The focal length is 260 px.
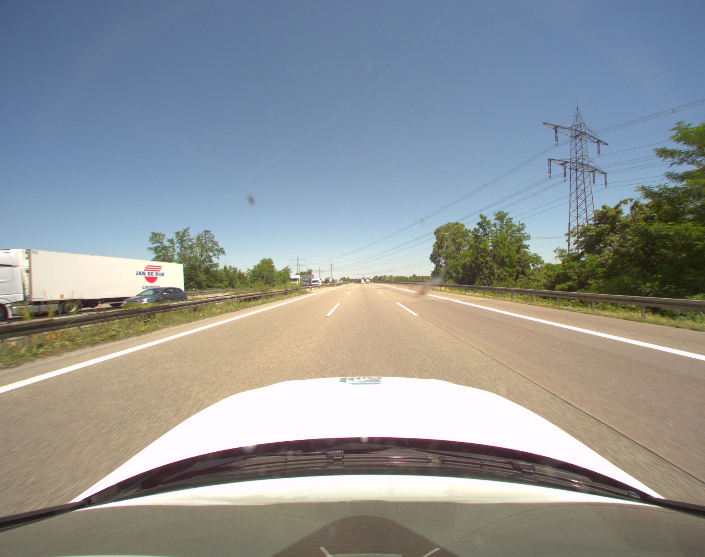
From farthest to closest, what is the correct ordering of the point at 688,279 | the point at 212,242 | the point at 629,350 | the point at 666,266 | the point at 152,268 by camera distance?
the point at 212,242 > the point at 152,268 > the point at 666,266 > the point at 688,279 > the point at 629,350

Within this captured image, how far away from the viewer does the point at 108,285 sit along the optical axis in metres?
20.2

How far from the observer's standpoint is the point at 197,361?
516 centimetres

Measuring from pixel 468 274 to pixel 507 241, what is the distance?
20.0 ft

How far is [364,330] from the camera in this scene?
7.93 m

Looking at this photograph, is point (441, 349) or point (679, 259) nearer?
point (441, 349)

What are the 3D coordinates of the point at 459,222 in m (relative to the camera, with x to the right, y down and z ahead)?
(22.65, -11.99, 58.39)

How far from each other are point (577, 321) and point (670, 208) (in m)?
13.0

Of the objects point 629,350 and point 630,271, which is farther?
point 630,271

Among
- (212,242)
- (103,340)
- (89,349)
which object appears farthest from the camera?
(212,242)

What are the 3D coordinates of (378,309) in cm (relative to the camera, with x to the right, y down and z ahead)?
(109, 165, 1353)

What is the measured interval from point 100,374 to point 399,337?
5980mm

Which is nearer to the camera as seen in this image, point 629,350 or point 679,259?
point 629,350

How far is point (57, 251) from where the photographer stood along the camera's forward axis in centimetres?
1686

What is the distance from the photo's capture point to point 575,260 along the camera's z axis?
17885mm

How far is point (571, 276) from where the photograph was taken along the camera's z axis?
19.1 meters

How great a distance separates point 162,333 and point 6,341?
2970 millimetres

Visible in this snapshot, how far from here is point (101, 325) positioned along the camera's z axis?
7272mm

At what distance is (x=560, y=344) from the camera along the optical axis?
5844 millimetres

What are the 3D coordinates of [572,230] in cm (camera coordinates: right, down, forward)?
(1449, -308, 1781)

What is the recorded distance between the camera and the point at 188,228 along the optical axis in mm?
52880

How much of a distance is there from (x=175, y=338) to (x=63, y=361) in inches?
84.5

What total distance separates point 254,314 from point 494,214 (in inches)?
1247
